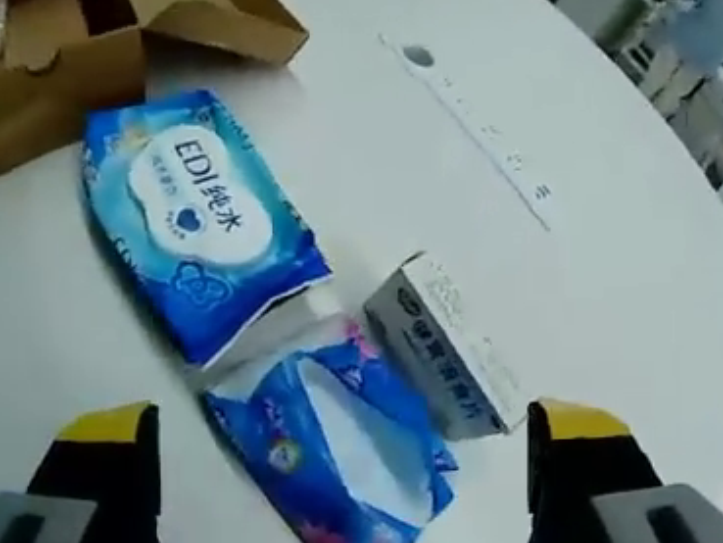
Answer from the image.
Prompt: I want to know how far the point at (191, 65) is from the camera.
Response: Somewhere near 32.8cm.

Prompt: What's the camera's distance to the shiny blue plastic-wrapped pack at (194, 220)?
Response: Close to 22.7cm.

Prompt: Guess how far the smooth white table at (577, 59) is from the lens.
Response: Estimated at 61.2cm.

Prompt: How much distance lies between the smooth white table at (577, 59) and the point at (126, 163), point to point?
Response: Estimated: 74.3cm.

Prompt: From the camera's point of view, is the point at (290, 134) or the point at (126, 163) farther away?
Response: The point at (290, 134) is the more distant one.

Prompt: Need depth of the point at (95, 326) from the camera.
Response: It's roughly 22.1cm from the lens.

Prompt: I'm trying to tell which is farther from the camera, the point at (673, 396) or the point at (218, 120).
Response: My answer is the point at (673, 396).

